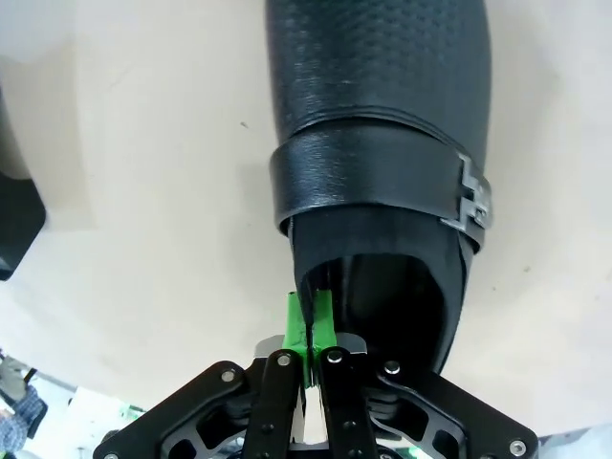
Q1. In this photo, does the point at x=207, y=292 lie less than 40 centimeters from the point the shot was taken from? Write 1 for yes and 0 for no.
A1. 1

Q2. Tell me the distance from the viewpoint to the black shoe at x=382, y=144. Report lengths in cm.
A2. 10.3 centimeters.

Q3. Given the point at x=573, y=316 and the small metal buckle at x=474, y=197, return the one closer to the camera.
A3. The small metal buckle at x=474, y=197.

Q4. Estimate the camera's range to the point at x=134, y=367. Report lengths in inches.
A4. 14.2 inches.

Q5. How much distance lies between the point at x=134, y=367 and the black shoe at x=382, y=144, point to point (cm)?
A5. 39.3 centimeters.

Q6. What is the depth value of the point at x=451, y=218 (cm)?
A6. 10.8 centimeters.

